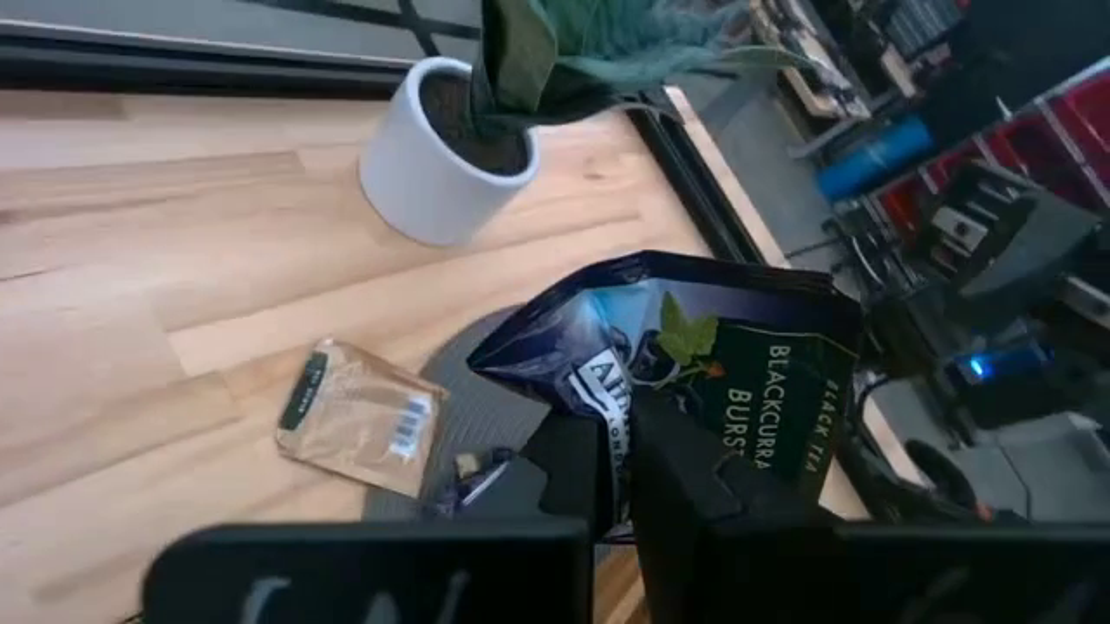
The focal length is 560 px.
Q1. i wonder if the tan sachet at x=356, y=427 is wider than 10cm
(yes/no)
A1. no

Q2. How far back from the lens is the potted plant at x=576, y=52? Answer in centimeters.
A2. 27.1cm

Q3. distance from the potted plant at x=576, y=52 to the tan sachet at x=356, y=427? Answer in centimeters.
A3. 21.3cm

